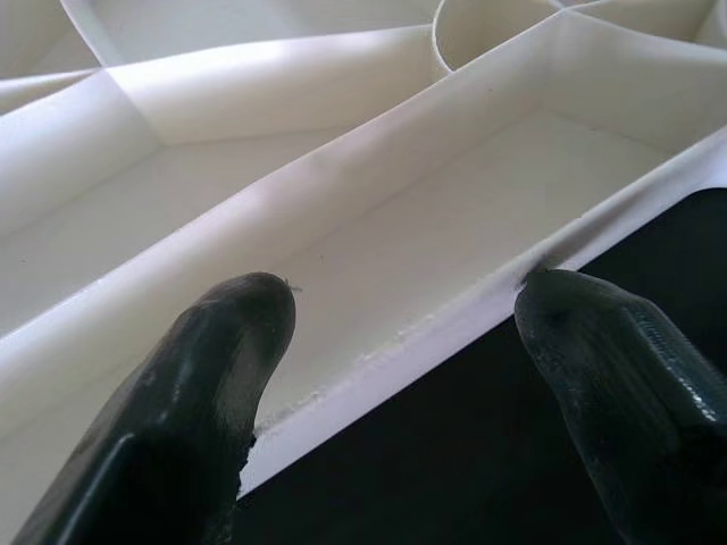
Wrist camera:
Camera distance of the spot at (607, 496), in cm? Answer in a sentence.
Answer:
The spot at (607, 496) is at a depth of 7.1 centimeters.
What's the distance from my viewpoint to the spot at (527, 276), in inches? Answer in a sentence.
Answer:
In this image, the depth of the spot at (527, 276) is roughly 3.9 inches.
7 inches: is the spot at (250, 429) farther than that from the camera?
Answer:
no
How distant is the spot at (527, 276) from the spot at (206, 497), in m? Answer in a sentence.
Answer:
A string stretched from the spot at (206, 497) to the spot at (527, 276) would measure 0.074 meters.
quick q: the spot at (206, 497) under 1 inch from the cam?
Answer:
no
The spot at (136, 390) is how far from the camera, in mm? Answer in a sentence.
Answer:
The camera is separated from the spot at (136, 390) by 61 millimeters.
